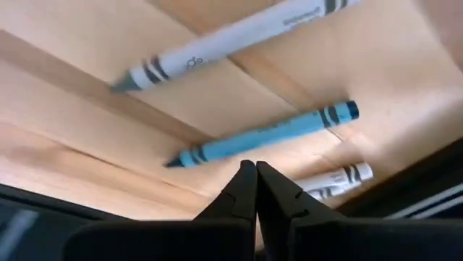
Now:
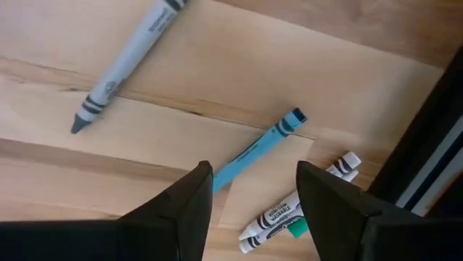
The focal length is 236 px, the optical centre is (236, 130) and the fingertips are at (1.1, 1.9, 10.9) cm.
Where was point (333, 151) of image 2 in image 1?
[349, 156]
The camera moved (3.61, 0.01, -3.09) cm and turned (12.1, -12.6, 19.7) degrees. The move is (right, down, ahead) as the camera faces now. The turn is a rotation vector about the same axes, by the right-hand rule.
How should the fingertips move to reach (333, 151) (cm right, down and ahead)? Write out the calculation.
Same point in image 1: (349, 156)
Lens distortion: small
With the camera's turn undone = (349, 156) rotated by (-12.1, 12.6, -19.7) degrees = (438, 157)
Disparity in x = 438 - 333 = 105 px
Pixels from centre = 438 - 236 = 202 px
Depth = (focal length * move right - pixels from centre * move ahead) / disparity = (236 * 3.61 - 202 * (-3.09)) / 105 = (851.96 - (-624.18)) / 105 = 1476.14 / 105 = 14.1 cm
Right of the camera = (x - centre x) * depth / focal length = (333 - 236) * 14.1 / 236 = 5.8 cm
Down from the camera = (y - centre y) * depth / focal length = (151 - 130) * 14.1 / 236 = 1.3 cm
Offset = (right, down, depth) - fingertips = (5.8, 1.3, 14.1) - (1.1, 1.9, 10.9) = (4.7, -0.6, 3.2) cm
Between the fingers? no
